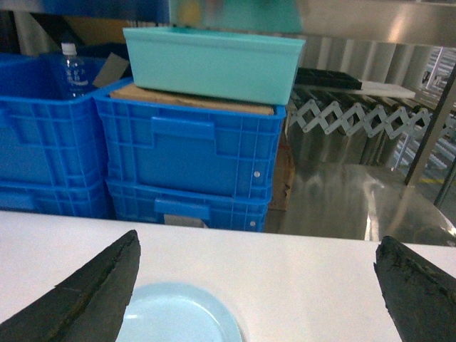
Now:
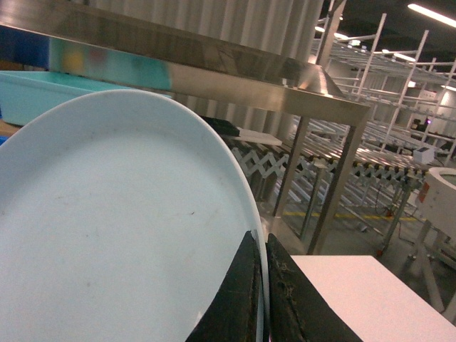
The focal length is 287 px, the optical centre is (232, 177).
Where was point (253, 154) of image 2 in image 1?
[379, 110]
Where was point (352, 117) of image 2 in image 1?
out of view
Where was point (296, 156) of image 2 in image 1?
[445, 111]
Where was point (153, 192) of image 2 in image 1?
out of view
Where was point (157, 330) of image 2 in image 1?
out of view
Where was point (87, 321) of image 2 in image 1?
out of view
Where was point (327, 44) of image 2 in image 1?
out of view
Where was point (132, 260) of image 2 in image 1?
out of view
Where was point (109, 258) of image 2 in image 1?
out of view
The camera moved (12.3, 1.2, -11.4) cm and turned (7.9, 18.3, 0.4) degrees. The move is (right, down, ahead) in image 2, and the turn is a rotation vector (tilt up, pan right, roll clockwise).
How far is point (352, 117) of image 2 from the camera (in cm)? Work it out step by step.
Same point in image 1: out of view, so can't triangulate
Depth by eye ≈ 107.2 cm
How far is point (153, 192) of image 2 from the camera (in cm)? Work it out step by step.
Same point in image 1: out of view, so can't triangulate
Depth by eye ≈ 13.2 cm
